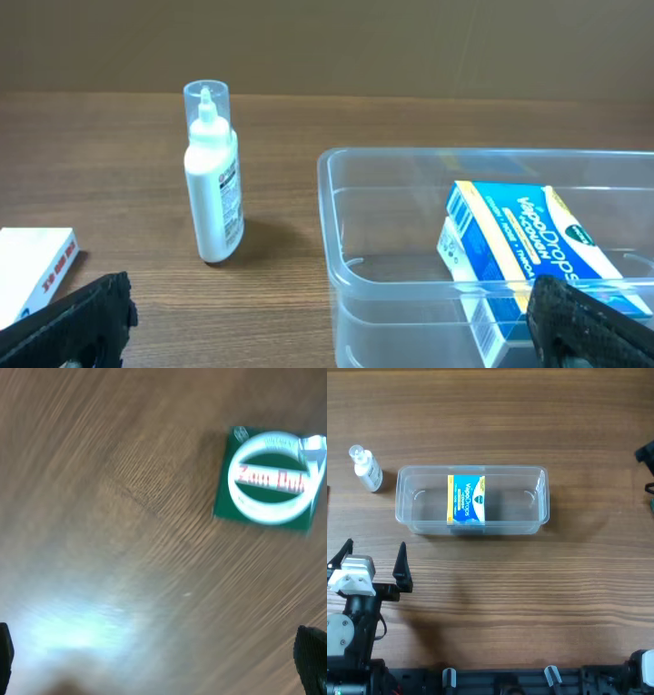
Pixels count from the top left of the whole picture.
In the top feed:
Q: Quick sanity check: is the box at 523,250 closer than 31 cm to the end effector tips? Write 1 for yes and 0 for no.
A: 1
